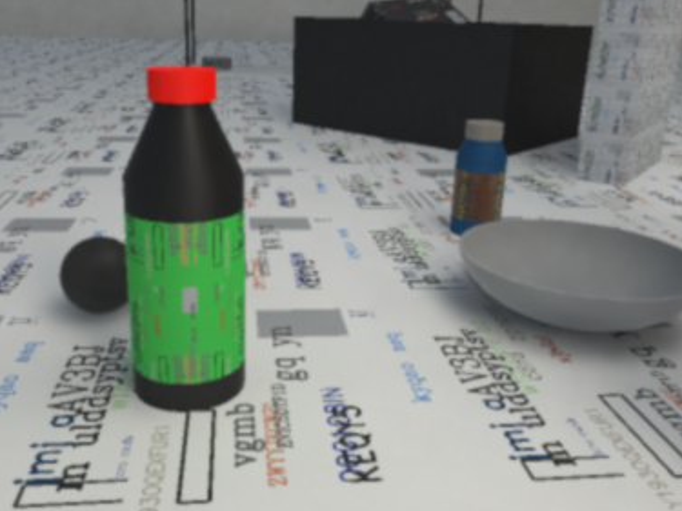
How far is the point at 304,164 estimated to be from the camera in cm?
84.2

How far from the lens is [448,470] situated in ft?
0.96

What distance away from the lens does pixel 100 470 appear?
282mm

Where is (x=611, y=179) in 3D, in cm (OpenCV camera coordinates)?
(30.8, -8.8, 79.7)

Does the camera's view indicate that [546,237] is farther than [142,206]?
Yes

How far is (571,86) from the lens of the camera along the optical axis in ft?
3.41

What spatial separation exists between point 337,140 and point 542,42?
1.018 ft

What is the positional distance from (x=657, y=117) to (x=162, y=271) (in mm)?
755

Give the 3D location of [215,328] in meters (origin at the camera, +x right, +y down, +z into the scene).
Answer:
(-0.057, 0.033, 0.315)

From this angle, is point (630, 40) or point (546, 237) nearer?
point (546, 237)

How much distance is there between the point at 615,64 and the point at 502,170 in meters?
0.29

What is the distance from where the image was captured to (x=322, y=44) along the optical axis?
3.485 feet

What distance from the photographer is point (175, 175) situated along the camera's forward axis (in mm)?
288

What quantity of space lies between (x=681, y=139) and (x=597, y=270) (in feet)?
2.47

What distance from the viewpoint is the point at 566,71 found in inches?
39.89

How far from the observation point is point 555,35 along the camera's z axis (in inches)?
37.67
